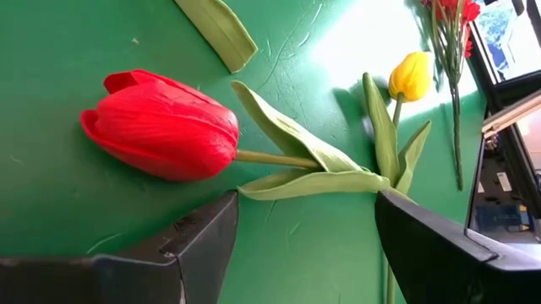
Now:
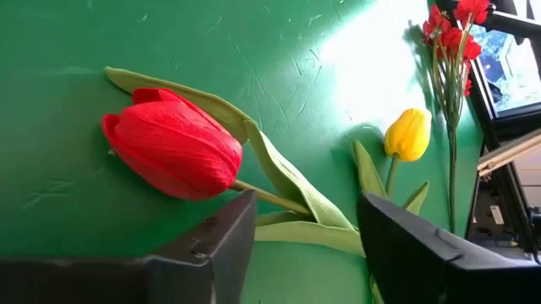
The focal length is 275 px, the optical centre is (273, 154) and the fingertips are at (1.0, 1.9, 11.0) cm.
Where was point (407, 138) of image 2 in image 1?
[411, 77]
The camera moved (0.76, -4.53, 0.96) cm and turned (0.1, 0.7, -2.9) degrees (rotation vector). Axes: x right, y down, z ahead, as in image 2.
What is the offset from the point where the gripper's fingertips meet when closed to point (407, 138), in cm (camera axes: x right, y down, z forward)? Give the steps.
Same point in image 1: (411, 77)
Lens distortion: small
With the camera's turn undone = (411, 77) rotated by (-0.1, -0.7, 2.9) degrees = (410, 85)
Shift in y = 85 − 138 = -53 px
Pixels from centre = 85 − 154 = -69 px
Depth = (focal length × move down − pixels from centre × move ahead) ÷ shift = (275 × (-4.53) − (-69) × 0.96) ÷ (-53) = (-1245.75 − (-66.24)) ÷ (-53) = -1179.51 ÷ (-53) = 22.3 cm
Right of the camera = (x − centre x) × depth ÷ focal length = (407 − 273) × 22.3 ÷ 275 = 10.9 cm
Down from the camera = (y − centre y) × depth ÷ focal length = (138 − 154) × 22.3 ÷ 275 = -1.3 cm
Offset = (right, down, depth) − fingertips = (10.9, -1.3, 22.3) − (1.0, 1.9, 11.0) = (9.9, -3.2, 11.3) cm
Between the fingers? no
